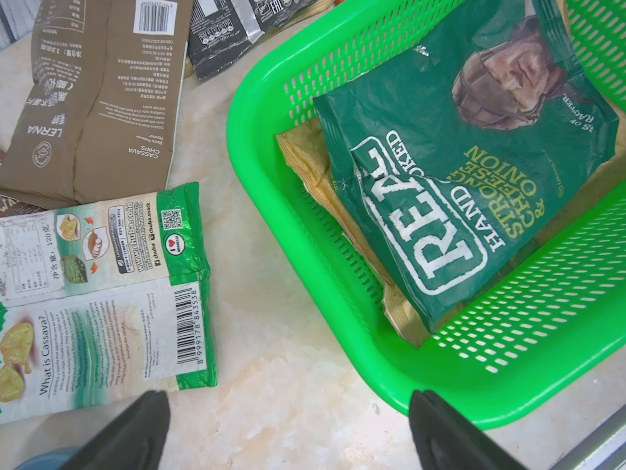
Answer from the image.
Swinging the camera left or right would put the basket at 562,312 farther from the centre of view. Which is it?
left
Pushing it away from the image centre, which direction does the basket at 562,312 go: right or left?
right
